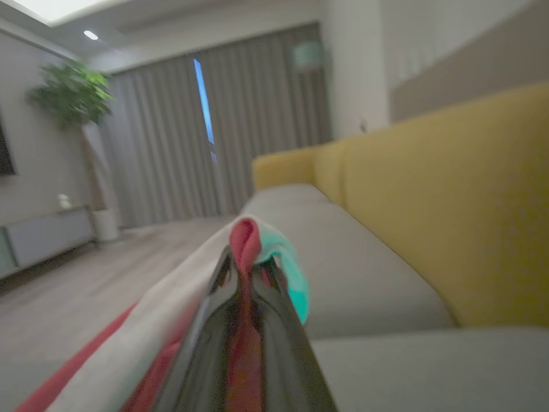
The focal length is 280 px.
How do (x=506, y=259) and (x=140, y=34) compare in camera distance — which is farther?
(x=140, y=34)

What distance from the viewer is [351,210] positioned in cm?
140.5

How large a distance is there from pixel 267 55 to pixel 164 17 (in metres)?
1.22

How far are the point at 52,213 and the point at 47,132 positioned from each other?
1068mm

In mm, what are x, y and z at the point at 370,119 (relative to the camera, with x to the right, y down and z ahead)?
(639, -575, 2029)

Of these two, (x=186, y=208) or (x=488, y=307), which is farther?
(x=186, y=208)

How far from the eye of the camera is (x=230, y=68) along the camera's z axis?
3515mm

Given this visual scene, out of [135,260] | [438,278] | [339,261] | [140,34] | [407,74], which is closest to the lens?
[438,278]

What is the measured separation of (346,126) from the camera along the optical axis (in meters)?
2.73

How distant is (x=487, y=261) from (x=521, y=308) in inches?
3.40

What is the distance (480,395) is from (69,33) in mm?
4173

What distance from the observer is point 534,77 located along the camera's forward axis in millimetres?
721

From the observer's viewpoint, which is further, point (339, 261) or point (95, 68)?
point (95, 68)

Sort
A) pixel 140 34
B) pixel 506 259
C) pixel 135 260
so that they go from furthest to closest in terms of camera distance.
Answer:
1. pixel 140 34
2. pixel 135 260
3. pixel 506 259

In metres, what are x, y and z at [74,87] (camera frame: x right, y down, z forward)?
(-1.989, -1.190, 2.669)

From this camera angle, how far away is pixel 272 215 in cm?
133.0

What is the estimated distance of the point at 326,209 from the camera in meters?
1.33

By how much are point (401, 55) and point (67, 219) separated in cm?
282.2

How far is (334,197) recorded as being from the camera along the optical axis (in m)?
1.73

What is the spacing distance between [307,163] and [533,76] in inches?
79.99

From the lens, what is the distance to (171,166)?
3693 mm

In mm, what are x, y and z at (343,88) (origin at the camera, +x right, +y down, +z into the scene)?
(615, -1053, 2719)

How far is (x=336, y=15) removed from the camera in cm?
259.8
